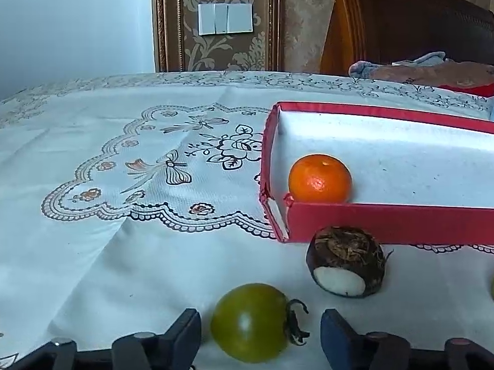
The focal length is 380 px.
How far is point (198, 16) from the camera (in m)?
0.900
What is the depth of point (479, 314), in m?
0.180
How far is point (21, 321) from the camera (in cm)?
16.6
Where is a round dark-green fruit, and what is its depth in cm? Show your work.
Pixel: (255, 322)
Endpoints: (241, 285), (276, 356)
Size in pixels = √((276 − 241)² + (356 − 285)²) = 79 px
Actual size ≈ 3.3 cm
Depth = focal length × actual size / size in pixels = 380 × 3.3 / 79 = 15.9 cm
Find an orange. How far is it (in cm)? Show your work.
Pixel: (319, 177)
Endpoints: (288, 178), (351, 178)
Size in pixels = 351 − 288 = 63 px
Actual size ≈ 4.2 cm
Depth = focal length × actual size / size in pixels = 380 × 4.2 / 63 = 25.3 cm
